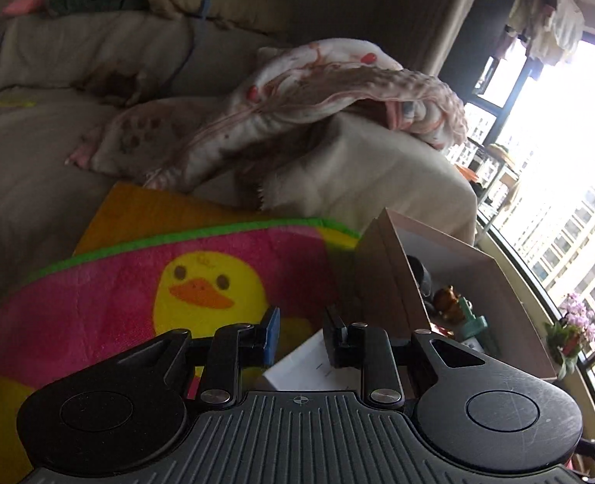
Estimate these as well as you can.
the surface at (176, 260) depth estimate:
21.4 cm
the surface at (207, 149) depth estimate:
31.1 cm
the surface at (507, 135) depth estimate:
191.5 cm
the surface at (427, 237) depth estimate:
30.2 cm
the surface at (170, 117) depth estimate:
45.4 cm
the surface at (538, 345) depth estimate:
21.6 cm
